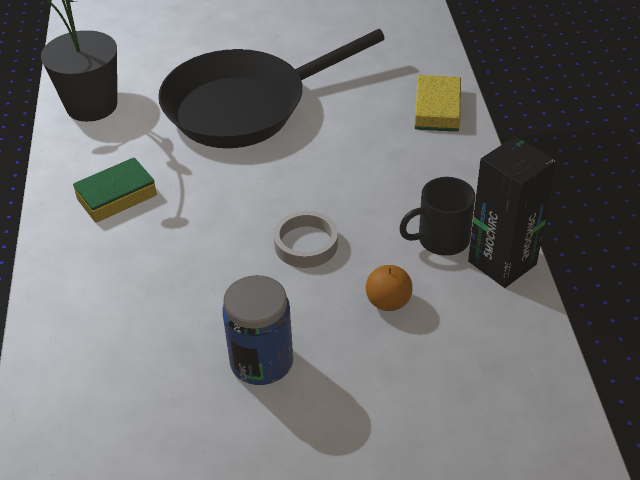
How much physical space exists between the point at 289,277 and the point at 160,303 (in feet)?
0.603

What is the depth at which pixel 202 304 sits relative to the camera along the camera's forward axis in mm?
1357

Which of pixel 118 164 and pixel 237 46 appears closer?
pixel 118 164

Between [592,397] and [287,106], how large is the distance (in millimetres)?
722

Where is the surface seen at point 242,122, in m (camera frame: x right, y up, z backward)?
(-0.129, 0.196, -1.633)

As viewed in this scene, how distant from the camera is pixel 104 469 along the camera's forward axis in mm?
1176

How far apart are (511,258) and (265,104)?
1.813 feet

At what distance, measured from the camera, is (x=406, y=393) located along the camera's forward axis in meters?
1.244

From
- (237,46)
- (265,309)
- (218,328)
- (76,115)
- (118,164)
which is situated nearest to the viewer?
(265,309)

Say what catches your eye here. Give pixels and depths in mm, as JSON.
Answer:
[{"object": "pan", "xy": [242, 93], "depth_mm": 1689}, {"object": "box", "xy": [510, 210], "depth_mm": 1269}]

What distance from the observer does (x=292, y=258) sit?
1.393m

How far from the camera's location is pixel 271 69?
5.577 feet

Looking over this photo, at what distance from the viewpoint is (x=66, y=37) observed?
163.2 cm

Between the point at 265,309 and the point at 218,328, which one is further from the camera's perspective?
the point at 218,328

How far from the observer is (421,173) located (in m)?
1.538

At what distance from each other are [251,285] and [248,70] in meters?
0.622

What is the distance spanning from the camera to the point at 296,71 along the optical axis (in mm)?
1661

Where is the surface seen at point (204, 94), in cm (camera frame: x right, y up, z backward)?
(-19.9, 25.1, -169.0)
